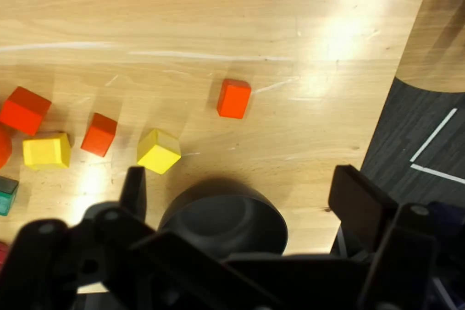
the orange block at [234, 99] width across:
3 centimetres
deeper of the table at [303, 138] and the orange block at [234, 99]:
the table
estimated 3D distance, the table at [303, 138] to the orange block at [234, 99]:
12 centimetres
